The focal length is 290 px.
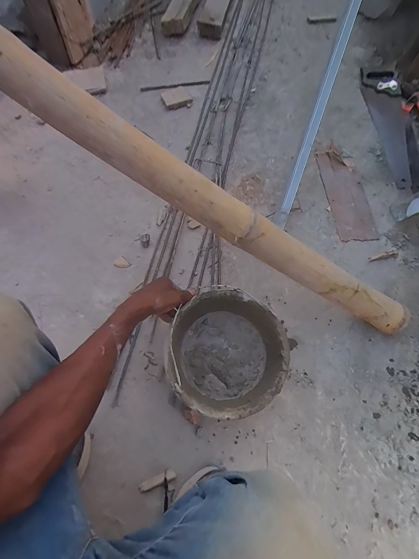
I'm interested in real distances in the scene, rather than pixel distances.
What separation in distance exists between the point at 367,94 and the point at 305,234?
0.672 meters

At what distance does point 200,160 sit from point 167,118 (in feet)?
0.760

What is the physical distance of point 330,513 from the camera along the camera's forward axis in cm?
59.8

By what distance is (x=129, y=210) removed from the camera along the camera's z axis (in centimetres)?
86.1

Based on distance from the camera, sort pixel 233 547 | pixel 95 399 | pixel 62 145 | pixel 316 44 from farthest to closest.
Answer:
pixel 316 44
pixel 62 145
pixel 95 399
pixel 233 547

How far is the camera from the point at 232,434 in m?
0.655

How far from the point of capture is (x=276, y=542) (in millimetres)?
219

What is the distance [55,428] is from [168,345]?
0.258 m

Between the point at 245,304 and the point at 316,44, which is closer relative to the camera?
the point at 245,304

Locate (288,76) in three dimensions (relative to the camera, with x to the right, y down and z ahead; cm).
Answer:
(30.7, -78.6, 111.2)

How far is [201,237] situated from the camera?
2.757ft

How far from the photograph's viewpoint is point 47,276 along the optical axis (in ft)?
2.612

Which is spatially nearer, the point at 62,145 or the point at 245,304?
the point at 245,304

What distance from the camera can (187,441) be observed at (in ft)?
2.091

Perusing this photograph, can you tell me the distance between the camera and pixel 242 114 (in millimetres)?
1025

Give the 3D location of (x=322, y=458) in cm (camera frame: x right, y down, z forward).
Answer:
(25.3, 40.1, 64.3)

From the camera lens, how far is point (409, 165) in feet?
3.173

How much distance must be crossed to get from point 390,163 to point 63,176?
106.8cm

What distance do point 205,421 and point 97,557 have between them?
1.129 ft

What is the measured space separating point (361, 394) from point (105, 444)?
607 millimetres

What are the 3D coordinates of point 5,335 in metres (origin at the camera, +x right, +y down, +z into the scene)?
(-0.252, 0.070, 0.354)

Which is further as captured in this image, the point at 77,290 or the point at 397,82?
the point at 397,82

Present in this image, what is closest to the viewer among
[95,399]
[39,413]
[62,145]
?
[39,413]
